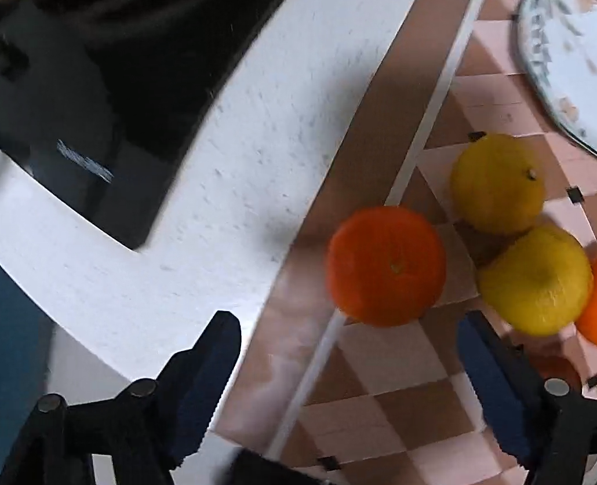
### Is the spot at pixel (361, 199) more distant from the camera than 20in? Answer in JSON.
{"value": false}

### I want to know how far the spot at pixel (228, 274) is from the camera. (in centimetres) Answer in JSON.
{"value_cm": 17.0}

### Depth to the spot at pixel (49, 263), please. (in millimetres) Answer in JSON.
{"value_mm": 184}

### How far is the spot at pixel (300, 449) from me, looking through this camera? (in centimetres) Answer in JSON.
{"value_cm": 16.3}

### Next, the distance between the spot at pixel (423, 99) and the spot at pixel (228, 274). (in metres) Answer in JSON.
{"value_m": 0.131}

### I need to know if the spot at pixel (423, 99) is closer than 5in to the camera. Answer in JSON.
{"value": false}

